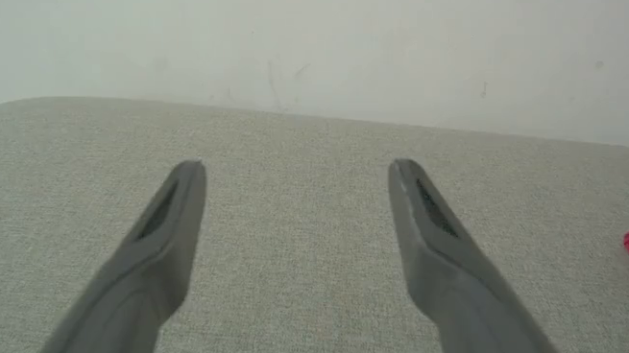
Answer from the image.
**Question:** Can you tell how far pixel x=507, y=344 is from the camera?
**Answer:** Approx. 66 millimeters.

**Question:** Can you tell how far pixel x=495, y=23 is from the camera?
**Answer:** Approx. 535 millimeters.

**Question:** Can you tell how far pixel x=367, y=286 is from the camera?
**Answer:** Approx. 267 millimeters.

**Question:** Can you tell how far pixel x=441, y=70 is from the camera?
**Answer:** Approx. 575 millimeters.

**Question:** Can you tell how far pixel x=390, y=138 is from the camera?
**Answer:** Approx. 433 millimeters.

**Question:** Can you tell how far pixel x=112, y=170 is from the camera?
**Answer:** Approx. 357 millimeters.

